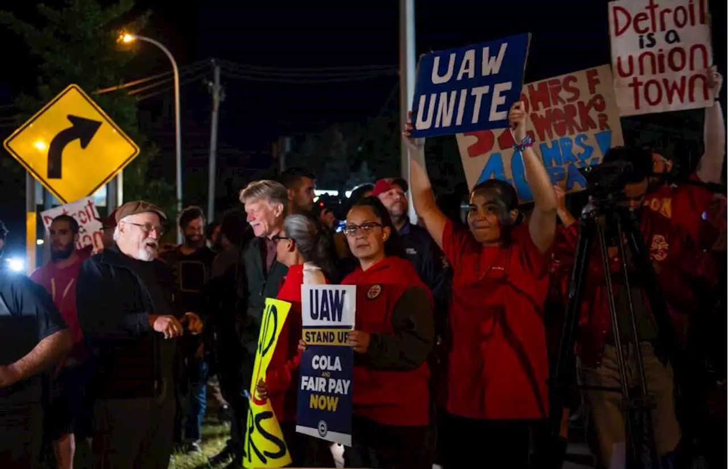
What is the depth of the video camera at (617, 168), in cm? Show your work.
Opposite edges: (585, 179), (651, 155)
True span: about 32.7 cm
Apparent span = sqrt((651 - 585)^2 + (179 - 155)^2) = 70 px
Focal length: about 1040 px
Depth = focal length * true span / apparent span = 1040 * 32.7 / 70 = 485.8 cm
